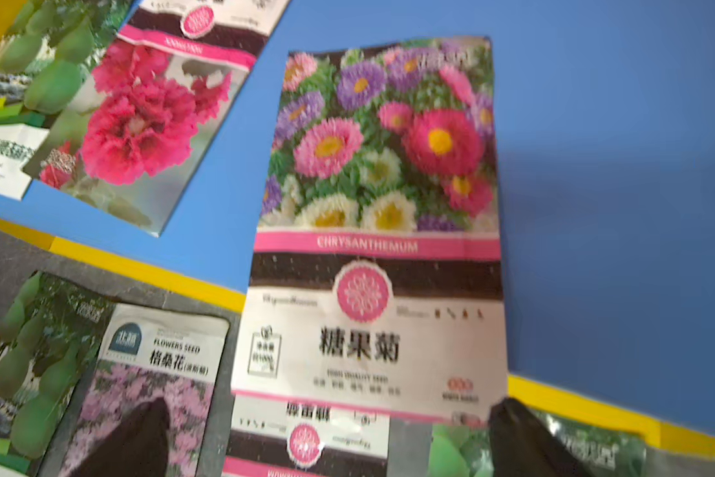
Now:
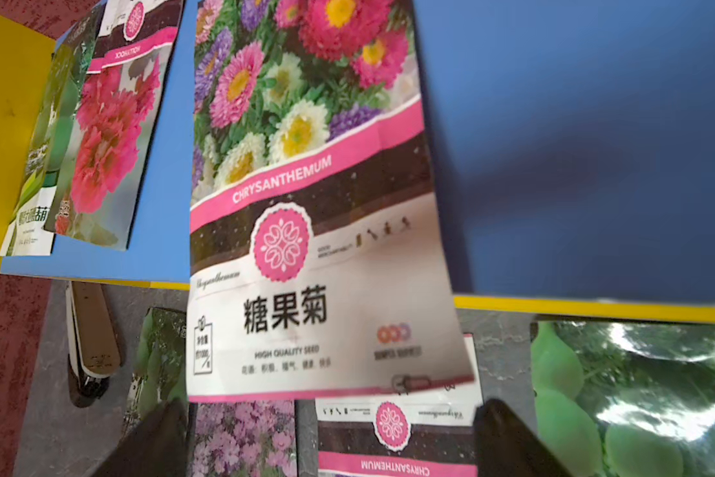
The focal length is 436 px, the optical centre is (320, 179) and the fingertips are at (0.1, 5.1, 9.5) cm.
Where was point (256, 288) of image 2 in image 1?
[334, 320]
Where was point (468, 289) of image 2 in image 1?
[512, 369]
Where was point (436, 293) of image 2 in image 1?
[497, 367]
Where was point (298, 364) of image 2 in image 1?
[366, 388]
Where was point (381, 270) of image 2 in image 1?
[453, 339]
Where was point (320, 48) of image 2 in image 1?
[418, 160]
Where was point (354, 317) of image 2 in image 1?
[425, 365]
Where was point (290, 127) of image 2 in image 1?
[383, 207]
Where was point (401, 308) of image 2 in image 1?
[466, 369]
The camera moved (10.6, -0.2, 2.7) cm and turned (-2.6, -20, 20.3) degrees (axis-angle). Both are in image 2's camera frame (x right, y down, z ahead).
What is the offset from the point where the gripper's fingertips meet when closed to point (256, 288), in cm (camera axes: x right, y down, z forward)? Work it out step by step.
In image 1: (334, 320)
Lens distortion: small
Without the rotation = (334, 320) rotated by (2.6, 20, -20.3) degrees = (541, 268)
Parallax in x = 541 − 256 = 285 px
Pixels from centre = 541 − 320 = 221 px
Depth = (focal length × move right − pixels from centre × move ahead) ÷ parallax = (436 × 10.6 − 221 × 2.7) ÷ 285 = (4621.6 − 596.7) ÷ 285 = 4024.9 ÷ 285 = 14.1 cm
Right of the camera ≈ -2.1 cm
Down from the camera ≈ 3.3 cm
From the fingertips = (right, down, depth) − fingertips = (-2.1, 3.3, 14.1) − (0.1, 5.1, 9.5) = (-2.2, -1.8, 4.6) cm
Between the fingers? no
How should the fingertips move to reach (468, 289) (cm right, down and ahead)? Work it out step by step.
In image 1: (512, 369)
Lens distortion: small
Without the rotation = (512, 369) rotated by (2.6, 20, -20.3) degrees = (803, 267)
Parallax in x = 803 − 468 = 335 px
Pixels from centre = 803 − 320 = 483 px
Depth = (focal length × move right − pixels from centre × move ahead) ÷ parallax = (436 × 10.6 − 483 × 2.7) ÷ 335 = (4621.6 − 1304.1) ÷ 335 = 3317.5 ÷ 335 = 9.9 cm
Right of the camera ≈ 3.4 cm
Down from the camera ≈ 2.3 cm
From the fingertips = (right, down, depth) − fingertips = (3.4, 2.3, 9.9) − (0.1, 5.1, 9.5) = (3.3, -2.8, 0.4) cm
Between the fingers? no
